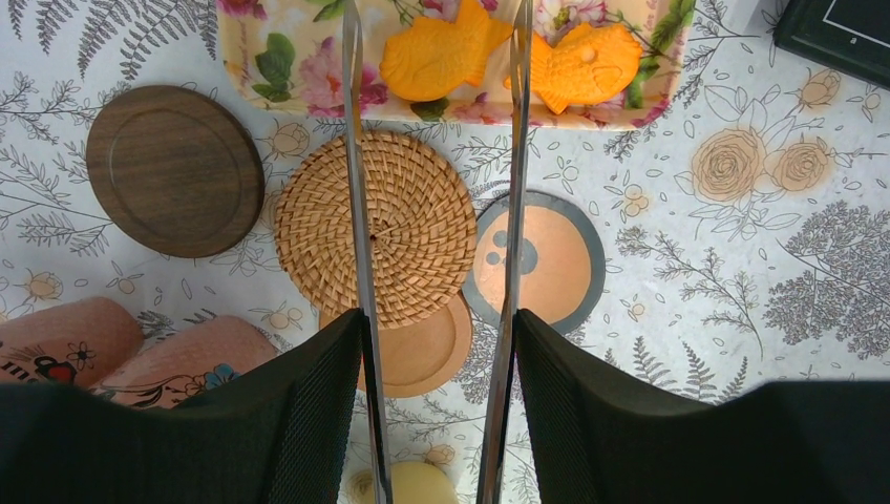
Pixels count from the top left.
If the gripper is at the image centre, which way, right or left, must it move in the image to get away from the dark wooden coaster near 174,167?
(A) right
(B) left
A
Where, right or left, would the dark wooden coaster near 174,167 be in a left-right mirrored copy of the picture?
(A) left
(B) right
B
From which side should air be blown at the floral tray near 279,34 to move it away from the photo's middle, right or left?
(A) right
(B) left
A
